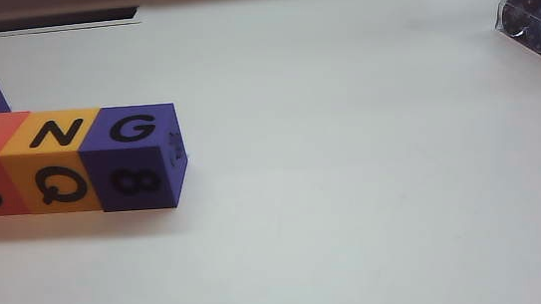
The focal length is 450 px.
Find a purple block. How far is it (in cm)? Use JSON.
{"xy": [133, 148], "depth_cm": 26.9}
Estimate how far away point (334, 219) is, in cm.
27.6
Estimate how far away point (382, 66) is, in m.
0.421
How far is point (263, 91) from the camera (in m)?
0.407
